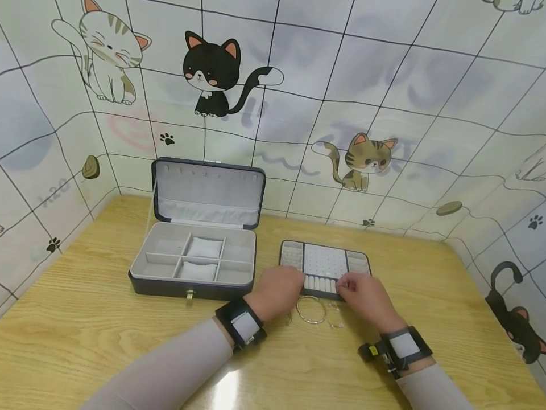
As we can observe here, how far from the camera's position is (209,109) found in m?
0.571

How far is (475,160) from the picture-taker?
0.586 metres

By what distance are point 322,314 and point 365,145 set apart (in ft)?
1.372

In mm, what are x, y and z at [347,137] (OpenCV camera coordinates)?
(165, -166, 600)

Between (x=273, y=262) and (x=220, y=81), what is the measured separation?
445 millimetres

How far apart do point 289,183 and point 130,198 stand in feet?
1.445

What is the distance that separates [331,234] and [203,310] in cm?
39.8

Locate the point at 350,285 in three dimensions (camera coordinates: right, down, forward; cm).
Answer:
(17.0, 19.5, 58.9)

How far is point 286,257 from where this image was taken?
2.095 ft

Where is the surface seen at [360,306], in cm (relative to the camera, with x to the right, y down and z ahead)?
(16.2, 20.9, 50.1)

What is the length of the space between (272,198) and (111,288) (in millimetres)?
430

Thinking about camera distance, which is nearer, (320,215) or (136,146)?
(136,146)

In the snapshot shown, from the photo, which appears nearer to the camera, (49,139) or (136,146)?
(49,139)

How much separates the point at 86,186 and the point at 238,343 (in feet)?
1.683

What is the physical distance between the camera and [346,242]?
73.2 centimetres

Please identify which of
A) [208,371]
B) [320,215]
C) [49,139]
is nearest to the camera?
[208,371]

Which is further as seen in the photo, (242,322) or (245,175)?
(245,175)

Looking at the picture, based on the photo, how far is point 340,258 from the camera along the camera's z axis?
26.02 inches

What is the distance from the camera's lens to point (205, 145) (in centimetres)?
63.2

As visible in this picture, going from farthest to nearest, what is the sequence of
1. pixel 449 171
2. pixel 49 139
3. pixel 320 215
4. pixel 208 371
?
pixel 320 215 → pixel 449 171 → pixel 49 139 → pixel 208 371

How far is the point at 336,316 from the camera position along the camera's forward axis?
563 millimetres

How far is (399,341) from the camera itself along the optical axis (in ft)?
1.441

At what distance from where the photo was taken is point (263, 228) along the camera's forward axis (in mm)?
747
